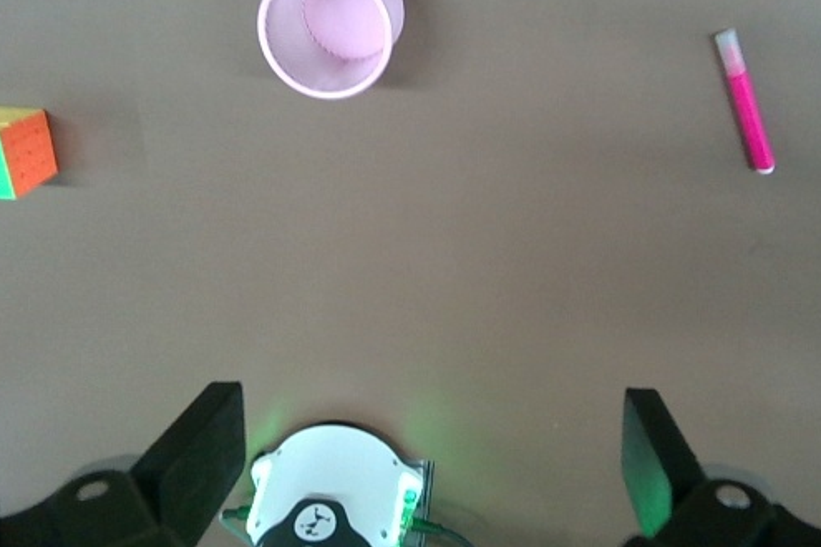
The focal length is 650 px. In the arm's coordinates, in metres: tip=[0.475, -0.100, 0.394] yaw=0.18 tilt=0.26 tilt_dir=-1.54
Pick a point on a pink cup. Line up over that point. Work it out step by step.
Pink cup: at (329, 29)
Spot straight below the gripper: (478, 98)
Error right in the picture ≈ -0.118 m
Error up in the picture ≈ 0.061 m
Picture right, in the arm's axes = (cos(yaw), sin(yaw)) = (cos(0.18), sin(0.18)) = (0.984, 0.179)
Picture up, in the arm's axes = (-sin(yaw), cos(yaw)) = (-0.179, 0.984)
Move = error right * picture right + error up * picture up = -0.118 * (0.984, 0.179) + 0.061 * (-0.179, 0.984) = (-0.127, 0.039) m
Target = tip + move = (0.475, -0.100) + (-0.127, 0.039) = (0.348, -0.061) m
Distance to move = sqrt((-0.127)^2 + 0.039^2) = 0.133 m
Lined up before the move (within 0.02 m)? 0.133 >= 0.02, so no
